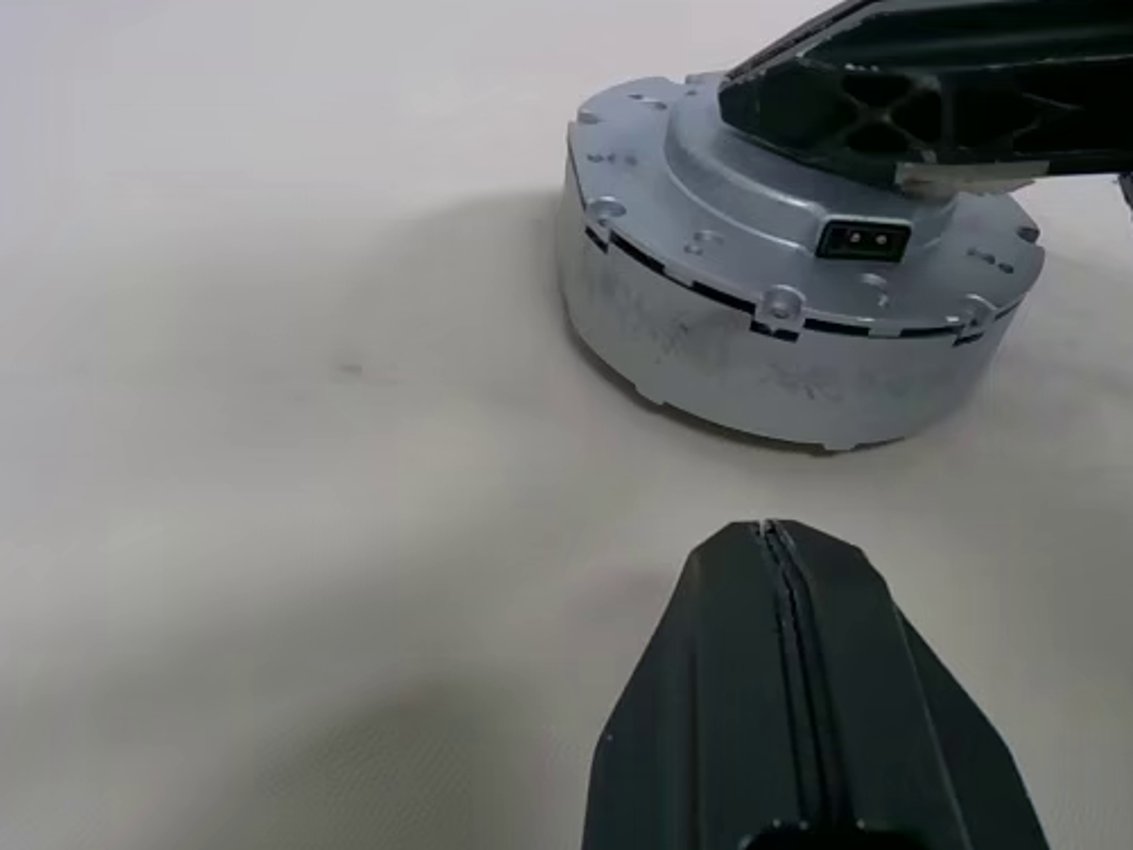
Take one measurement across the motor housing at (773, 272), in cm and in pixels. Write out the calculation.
Physical span ~ 4.9 cm
Opposite edges: (709, 422), (817, 170)
Apparent span = sqrt((817 - 709)**2 + (422 - 170)**2) = 274 px
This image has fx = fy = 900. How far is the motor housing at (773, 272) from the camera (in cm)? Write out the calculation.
Distance from the camera = focal length * physical span / apparent span = 900 * 4.9 / 274 = 16.1 cm
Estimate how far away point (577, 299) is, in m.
0.173
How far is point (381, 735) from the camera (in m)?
0.113
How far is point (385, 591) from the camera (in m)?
0.128
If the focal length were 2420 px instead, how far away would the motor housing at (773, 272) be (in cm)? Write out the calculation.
Distance from the camera = focal length * physical span / apparent span = 2420 * 4.9 / 274 = 43.3 cm
